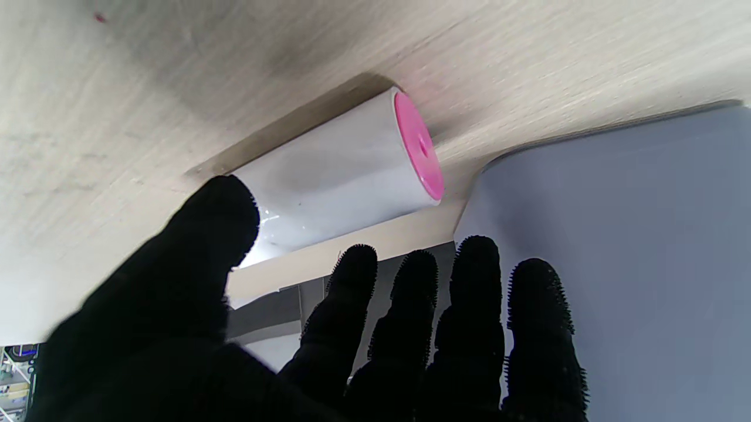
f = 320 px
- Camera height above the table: 7.9 centimeters
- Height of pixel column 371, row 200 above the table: 3.9 centimeters
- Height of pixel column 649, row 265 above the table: 7.4 centimeters
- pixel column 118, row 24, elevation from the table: 0.0 centimeters
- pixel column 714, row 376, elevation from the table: 12.1 centimeters
